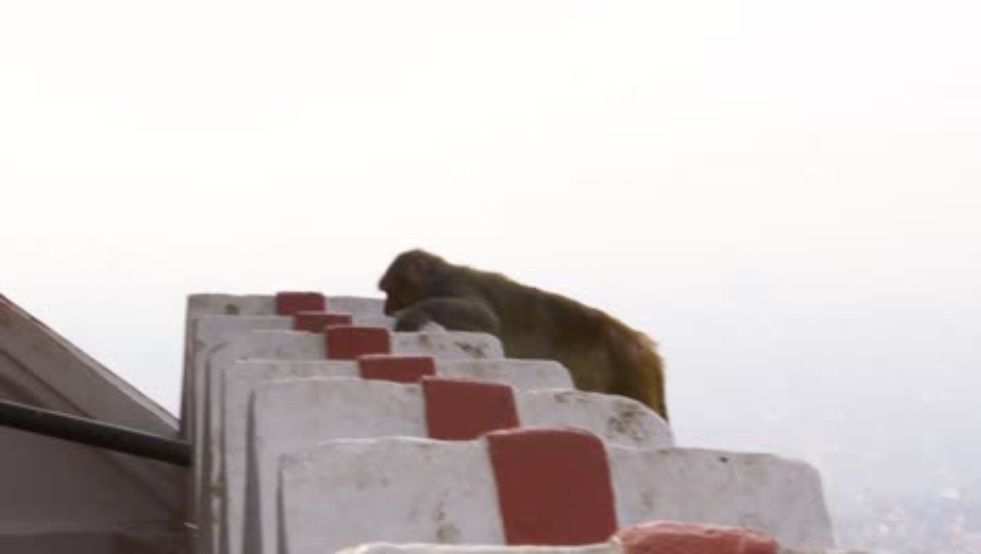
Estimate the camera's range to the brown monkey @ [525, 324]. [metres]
4.75 m.
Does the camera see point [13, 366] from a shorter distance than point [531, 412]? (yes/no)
No.
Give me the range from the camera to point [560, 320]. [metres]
4.75 m.
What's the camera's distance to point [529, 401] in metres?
2.79 m.
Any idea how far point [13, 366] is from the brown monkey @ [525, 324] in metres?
0.96 m.
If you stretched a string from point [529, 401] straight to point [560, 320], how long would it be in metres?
1.96 m.
